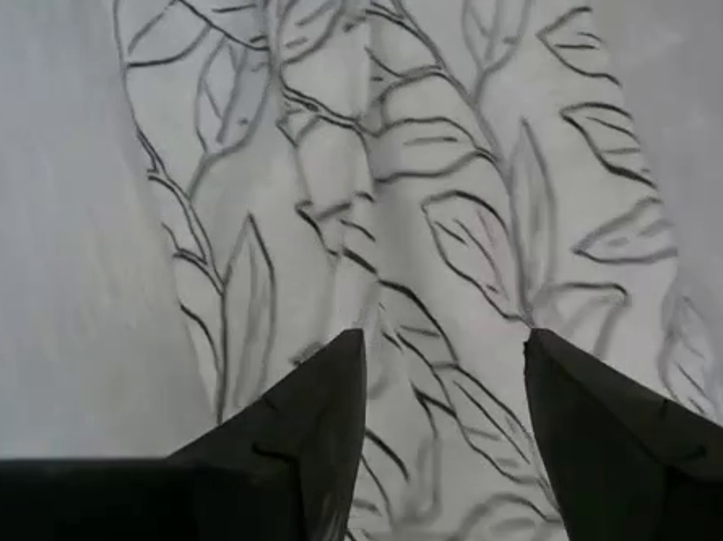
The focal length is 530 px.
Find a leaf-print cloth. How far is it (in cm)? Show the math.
Position in the image: (397, 166)
Edges: (181, 302), (652, 176)
Span in the image = sqrt((652 - 181)^2 + (302 - 176)^2) = 488 px
True span: about 17.1 cm
Depth = focal length * true span / span in the image = 530 * 17.1 / 488 = 18.6 cm
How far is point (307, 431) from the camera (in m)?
0.064
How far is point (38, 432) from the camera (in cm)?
16.5
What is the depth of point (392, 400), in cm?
16.5
